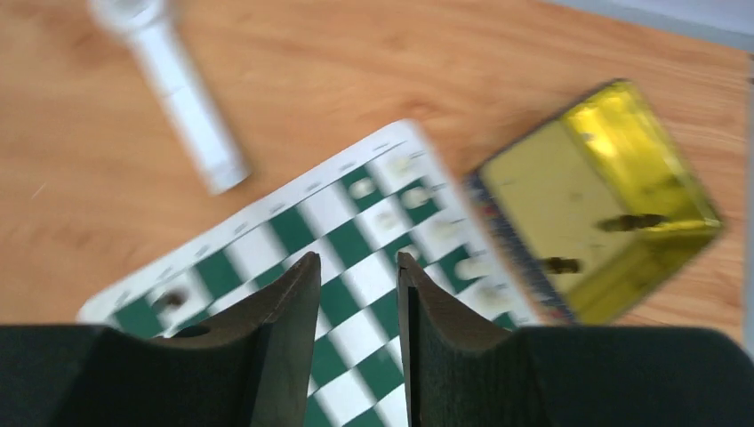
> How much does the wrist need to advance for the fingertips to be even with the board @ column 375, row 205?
153 mm
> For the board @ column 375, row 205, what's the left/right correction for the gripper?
8 mm right
